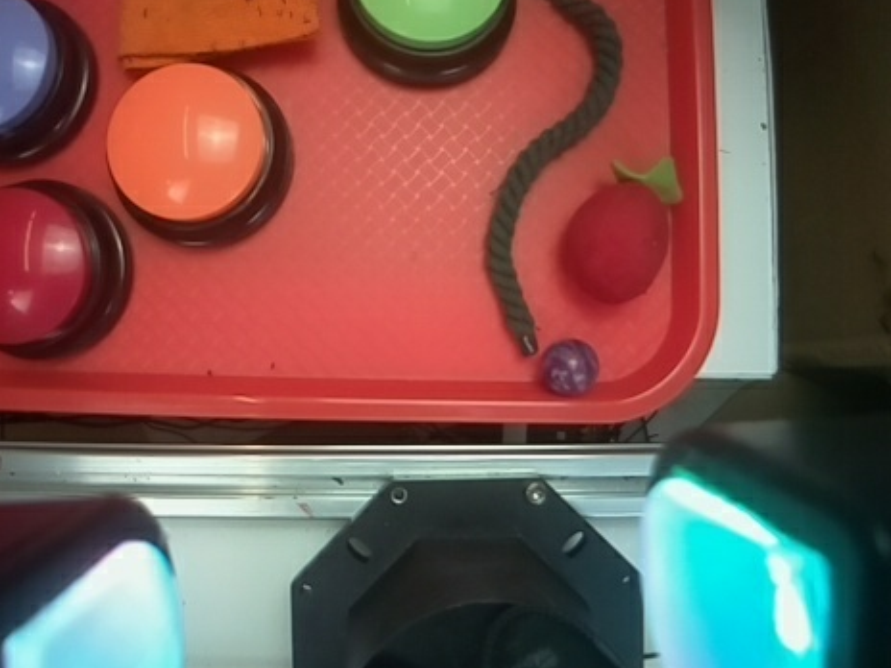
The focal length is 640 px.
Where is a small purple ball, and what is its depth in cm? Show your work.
Pixel: (571, 369)
Endpoints: (542, 368), (598, 368)
Span in pixels = 598 - 542 = 56 px
Actual span ~ 2.5 cm
Distance = focal length * actual span / span in pixels = 640 * 2.5 / 56 = 28.6 cm
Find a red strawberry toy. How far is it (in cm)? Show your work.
Pixel: (621, 237)
Endpoints: (584, 204), (668, 246)
Span in pixels = sqrt((668 - 584)**2 + (246 - 204)**2) = 94 px
Actual span ~ 4.1 cm
Distance = focal length * actual span / span in pixels = 640 * 4.1 / 94 = 27.9 cm
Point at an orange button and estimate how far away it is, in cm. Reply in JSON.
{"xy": [192, 144], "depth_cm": 26.8}
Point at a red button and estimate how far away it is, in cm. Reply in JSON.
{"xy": [22, 263], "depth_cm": 26.2}
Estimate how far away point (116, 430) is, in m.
0.294
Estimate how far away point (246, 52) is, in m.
0.301
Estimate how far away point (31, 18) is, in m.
0.272
